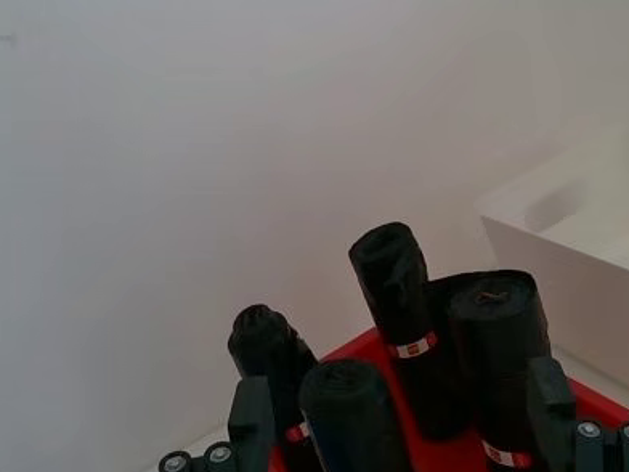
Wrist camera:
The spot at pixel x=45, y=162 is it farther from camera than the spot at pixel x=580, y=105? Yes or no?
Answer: No
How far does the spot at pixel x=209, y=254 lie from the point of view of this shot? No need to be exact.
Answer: ~519 mm
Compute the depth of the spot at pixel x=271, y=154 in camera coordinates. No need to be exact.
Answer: ~521 mm
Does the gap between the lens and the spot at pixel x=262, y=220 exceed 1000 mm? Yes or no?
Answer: No
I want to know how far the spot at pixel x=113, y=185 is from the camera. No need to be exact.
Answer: ~477 mm
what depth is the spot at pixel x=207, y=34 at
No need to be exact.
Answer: ~477 mm
